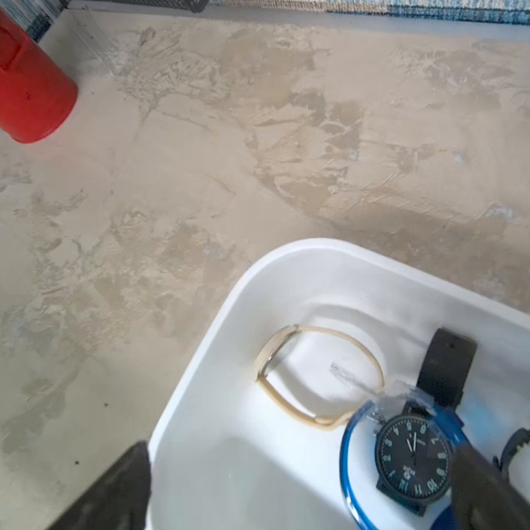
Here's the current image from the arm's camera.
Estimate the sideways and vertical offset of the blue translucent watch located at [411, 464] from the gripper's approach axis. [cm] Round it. 6cm right, 9cm down.
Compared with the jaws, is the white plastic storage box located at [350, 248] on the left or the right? Right.
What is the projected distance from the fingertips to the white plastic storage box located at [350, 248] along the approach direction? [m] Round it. 0.11m.
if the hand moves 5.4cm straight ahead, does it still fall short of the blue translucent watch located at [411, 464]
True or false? True.
